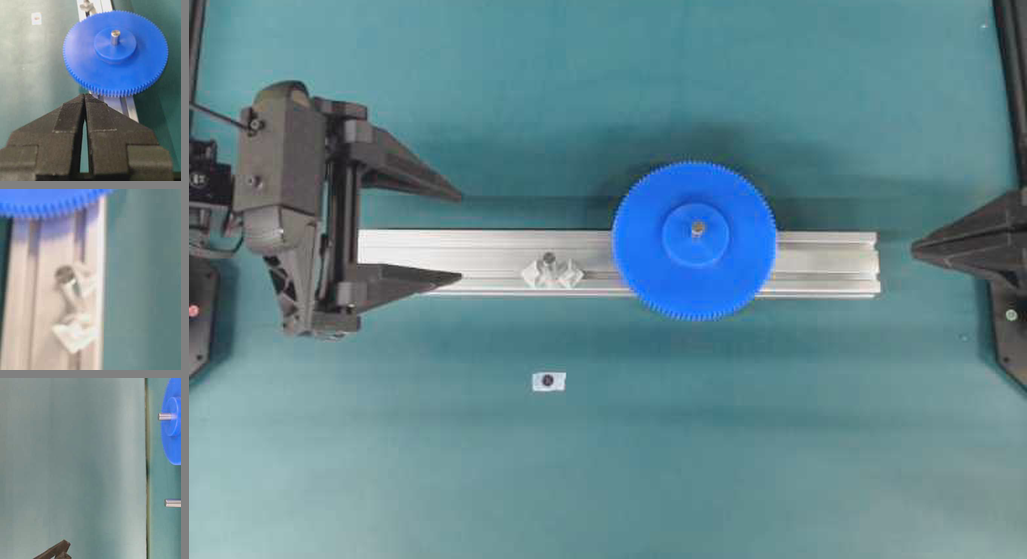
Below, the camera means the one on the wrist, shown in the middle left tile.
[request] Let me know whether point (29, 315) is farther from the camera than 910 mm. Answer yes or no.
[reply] no
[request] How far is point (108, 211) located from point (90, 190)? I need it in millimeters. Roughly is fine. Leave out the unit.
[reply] 43
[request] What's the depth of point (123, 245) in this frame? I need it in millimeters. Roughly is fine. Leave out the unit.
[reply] 406
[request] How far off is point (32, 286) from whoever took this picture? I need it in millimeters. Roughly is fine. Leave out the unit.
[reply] 383
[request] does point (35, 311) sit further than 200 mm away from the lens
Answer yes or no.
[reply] yes
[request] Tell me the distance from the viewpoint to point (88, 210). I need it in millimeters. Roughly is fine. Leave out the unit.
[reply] 394
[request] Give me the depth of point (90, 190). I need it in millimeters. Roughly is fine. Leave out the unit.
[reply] 379
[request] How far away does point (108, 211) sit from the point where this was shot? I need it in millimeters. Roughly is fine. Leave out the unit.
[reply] 419
